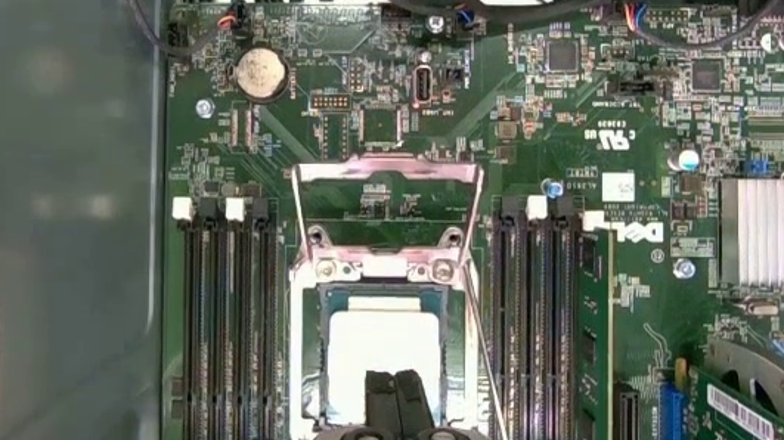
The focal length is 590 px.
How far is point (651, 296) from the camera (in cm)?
23.3
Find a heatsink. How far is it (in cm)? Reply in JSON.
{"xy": [775, 229], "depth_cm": 22.3}
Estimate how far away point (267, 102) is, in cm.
24.0
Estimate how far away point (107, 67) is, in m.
0.195
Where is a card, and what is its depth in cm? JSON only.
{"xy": [759, 421], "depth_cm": 17.6}
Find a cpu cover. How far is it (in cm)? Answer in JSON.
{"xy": [387, 166], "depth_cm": 23.6}
